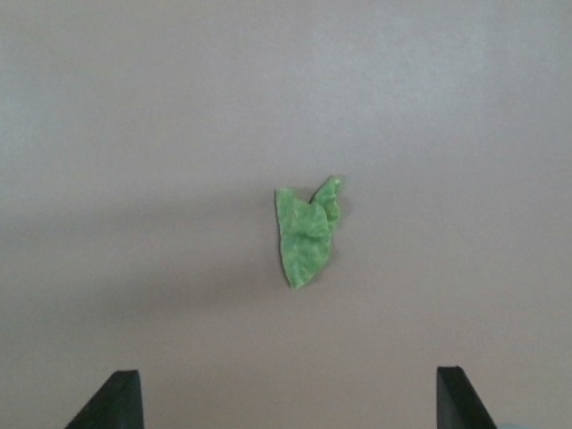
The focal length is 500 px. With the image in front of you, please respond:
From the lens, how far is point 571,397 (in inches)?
24.11

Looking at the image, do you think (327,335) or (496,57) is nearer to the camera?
(496,57)

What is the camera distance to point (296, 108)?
57.5 centimetres

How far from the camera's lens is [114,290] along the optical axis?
623mm

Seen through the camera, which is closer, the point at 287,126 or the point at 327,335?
the point at 287,126

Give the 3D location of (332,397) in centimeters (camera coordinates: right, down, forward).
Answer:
(5.9, 22.6, 62.9)

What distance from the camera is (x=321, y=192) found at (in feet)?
1.918

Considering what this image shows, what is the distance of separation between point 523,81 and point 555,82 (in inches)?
1.51

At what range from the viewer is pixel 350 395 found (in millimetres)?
627

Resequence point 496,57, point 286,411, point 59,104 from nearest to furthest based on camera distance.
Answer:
point 496,57 → point 59,104 → point 286,411

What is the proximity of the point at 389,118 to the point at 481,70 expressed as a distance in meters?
0.119

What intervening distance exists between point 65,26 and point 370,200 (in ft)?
1.313

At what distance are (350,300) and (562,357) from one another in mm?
275

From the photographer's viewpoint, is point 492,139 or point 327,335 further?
point 327,335

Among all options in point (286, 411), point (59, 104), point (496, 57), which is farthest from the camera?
point (286, 411)

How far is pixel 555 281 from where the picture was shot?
59.0 cm

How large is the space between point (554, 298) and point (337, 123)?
34.0 cm

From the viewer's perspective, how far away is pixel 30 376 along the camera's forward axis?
0.646m

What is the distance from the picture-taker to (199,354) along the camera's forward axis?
0.629 meters

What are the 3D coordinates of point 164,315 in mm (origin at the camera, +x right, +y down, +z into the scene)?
(-146, 122, 624)

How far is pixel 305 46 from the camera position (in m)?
0.563

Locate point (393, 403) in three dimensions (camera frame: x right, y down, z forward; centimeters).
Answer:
(13.5, 23.6, 62.6)

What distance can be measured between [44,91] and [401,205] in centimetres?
43.3
